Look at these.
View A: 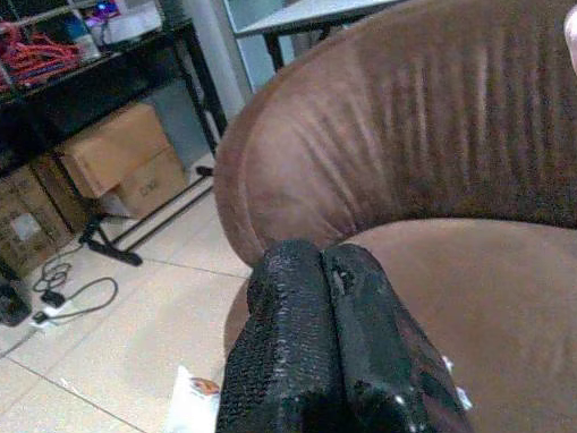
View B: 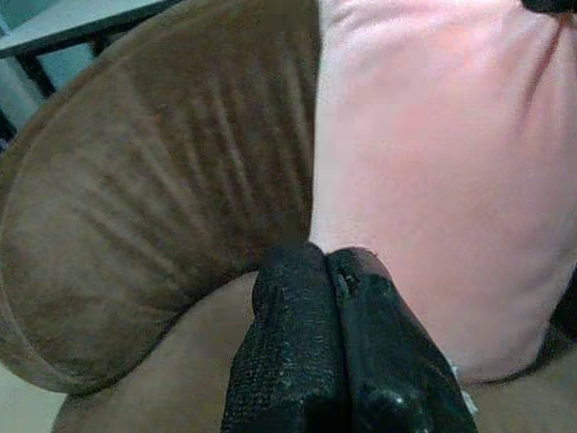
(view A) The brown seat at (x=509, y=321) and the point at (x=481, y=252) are 0.158 meters apart.
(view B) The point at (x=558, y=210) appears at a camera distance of 0.343 meters.
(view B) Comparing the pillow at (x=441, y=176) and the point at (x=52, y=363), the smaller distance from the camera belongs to the pillow at (x=441, y=176).
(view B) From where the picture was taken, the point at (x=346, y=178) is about 0.383 meters away.
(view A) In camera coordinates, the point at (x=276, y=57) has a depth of 1.164 meters.
